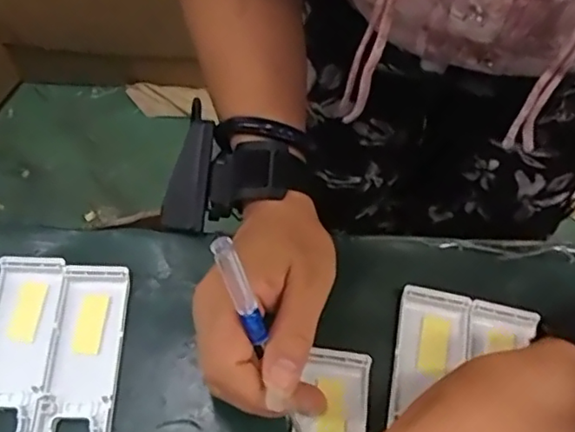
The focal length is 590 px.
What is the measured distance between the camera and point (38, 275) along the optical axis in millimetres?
346

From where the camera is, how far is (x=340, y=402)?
0.334 m

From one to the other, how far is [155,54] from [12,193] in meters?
0.422

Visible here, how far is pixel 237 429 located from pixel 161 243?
118 millimetres

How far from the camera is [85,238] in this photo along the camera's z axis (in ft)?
1.185

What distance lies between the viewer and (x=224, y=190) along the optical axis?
1.154 feet

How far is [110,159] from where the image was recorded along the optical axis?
1.249 metres

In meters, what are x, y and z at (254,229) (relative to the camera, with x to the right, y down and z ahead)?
(-0.018, 0.007, 0.326)

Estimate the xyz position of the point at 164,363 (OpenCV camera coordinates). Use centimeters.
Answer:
(-7.0, 8.4, 33.6)

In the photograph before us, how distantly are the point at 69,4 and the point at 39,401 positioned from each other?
3.213 ft

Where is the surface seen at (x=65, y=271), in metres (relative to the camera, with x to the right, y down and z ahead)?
(-0.133, 0.033, 0.347)

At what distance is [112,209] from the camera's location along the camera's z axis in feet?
3.998

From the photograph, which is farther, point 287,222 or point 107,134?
point 107,134

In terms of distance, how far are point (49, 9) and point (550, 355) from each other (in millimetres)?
1086

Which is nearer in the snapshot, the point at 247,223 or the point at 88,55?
the point at 247,223

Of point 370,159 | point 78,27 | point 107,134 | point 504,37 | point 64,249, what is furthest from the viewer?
point 107,134

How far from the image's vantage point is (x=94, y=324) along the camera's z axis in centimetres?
34.1

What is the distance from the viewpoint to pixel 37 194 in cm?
117.1

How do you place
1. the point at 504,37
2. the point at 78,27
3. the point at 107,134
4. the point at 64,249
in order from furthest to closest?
the point at 107,134 > the point at 78,27 > the point at 64,249 > the point at 504,37

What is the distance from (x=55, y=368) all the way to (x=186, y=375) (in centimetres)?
7.4

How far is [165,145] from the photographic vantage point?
4.169ft

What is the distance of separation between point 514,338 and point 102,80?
1.139 metres

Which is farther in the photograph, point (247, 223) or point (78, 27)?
point (78, 27)
